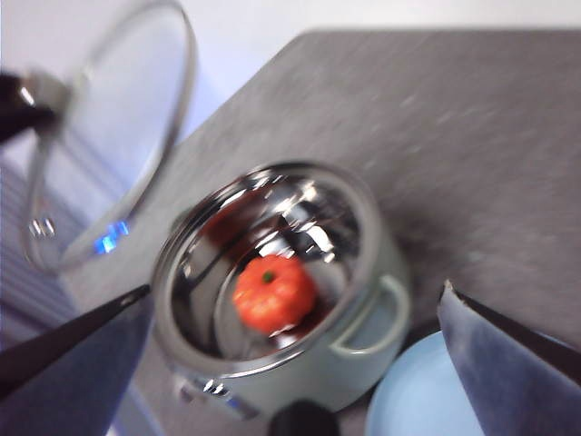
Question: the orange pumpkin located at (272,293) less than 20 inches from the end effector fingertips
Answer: yes

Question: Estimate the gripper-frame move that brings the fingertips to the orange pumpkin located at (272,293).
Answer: 0.9 inches to the left, 5.2 inches down, 8.4 inches forward

